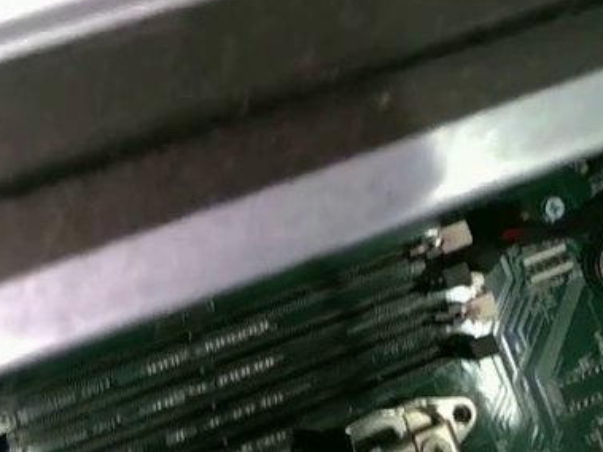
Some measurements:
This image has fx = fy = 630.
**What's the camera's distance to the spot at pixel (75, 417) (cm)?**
17.7

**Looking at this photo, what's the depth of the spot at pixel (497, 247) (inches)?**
6.9

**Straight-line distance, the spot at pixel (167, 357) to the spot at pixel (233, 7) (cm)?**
15.5

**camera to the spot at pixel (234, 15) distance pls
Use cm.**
4.0

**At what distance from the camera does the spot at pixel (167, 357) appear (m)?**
0.182

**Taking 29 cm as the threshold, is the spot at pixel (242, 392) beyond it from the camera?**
No

